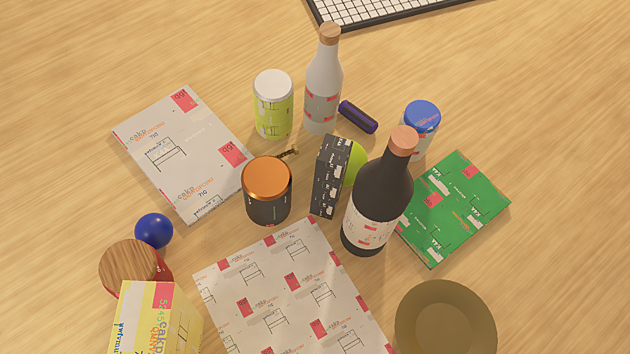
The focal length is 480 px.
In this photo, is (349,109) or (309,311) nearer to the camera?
(309,311)

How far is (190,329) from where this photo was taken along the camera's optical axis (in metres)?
0.61

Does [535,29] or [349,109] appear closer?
[349,109]

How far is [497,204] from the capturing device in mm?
807

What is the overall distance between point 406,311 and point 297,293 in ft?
0.54

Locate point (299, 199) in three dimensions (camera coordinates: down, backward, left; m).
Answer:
(0.037, -0.806, 0.026)

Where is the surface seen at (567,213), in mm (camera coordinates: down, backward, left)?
(62, -824, -430)

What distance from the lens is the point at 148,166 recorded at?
0.81 metres

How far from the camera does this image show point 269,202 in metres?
0.69

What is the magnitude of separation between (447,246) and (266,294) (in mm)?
293

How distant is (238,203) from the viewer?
796 millimetres

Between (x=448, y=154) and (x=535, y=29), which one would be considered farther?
(x=535, y=29)

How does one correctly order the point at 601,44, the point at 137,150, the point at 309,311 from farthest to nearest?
the point at 601,44, the point at 137,150, the point at 309,311

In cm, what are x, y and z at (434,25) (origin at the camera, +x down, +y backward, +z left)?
(-31.4, -100.4, -24.7)

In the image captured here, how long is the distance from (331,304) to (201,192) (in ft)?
0.90

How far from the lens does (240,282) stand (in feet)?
2.42

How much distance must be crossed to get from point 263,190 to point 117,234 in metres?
0.26

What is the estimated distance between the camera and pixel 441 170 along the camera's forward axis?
32.69 inches

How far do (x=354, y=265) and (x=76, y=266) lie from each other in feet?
1.39

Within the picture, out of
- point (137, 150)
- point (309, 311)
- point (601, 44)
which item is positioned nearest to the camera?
point (309, 311)

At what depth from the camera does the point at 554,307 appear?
2.455 ft

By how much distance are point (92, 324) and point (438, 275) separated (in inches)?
20.51

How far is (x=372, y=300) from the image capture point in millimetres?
737
